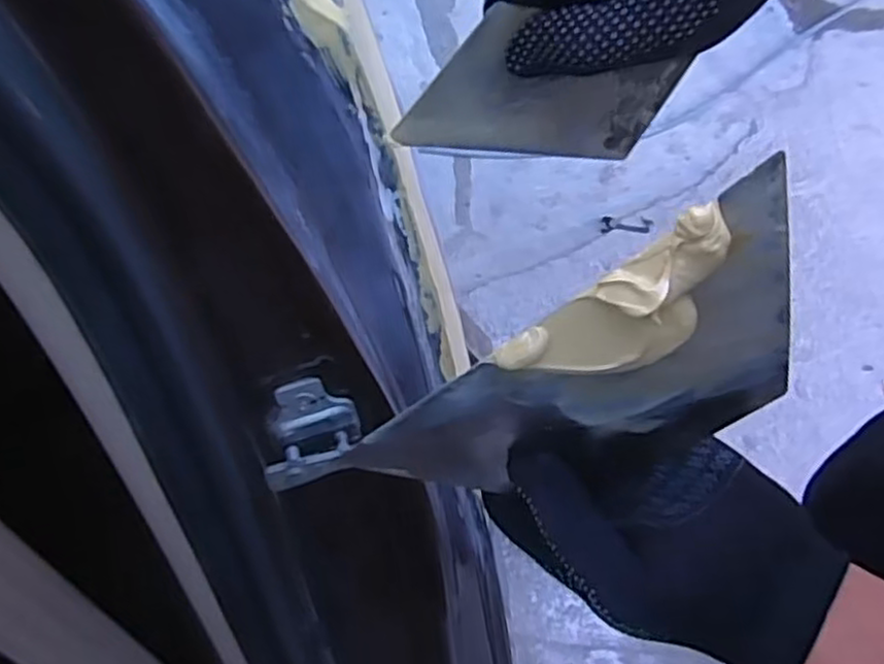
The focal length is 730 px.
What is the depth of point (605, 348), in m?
0.266
